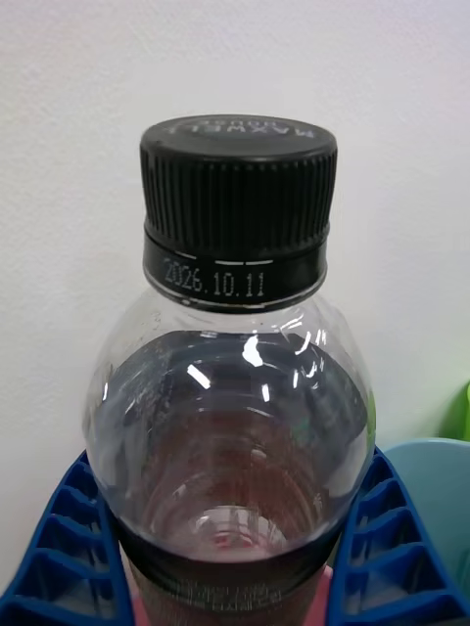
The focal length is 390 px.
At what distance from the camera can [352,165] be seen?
235 millimetres

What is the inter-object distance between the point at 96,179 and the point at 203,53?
0.086 meters

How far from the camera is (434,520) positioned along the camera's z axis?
324mm

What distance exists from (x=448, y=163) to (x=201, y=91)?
190mm

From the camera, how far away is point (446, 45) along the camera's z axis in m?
0.245

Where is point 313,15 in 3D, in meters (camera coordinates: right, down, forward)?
(0.042, -0.159, 0.201)

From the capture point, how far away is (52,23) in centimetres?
17.7

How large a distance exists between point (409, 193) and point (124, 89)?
0.193 meters

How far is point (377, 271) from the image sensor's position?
0.271m

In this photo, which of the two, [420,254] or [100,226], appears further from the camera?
[420,254]

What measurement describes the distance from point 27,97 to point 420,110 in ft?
0.762

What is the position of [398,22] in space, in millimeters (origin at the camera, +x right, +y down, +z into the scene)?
(96, -171, 223)

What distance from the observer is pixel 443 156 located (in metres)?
0.271

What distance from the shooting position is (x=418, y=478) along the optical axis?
1.035ft

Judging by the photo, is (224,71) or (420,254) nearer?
(224,71)

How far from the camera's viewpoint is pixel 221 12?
0.189 metres

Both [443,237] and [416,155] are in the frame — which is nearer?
[416,155]
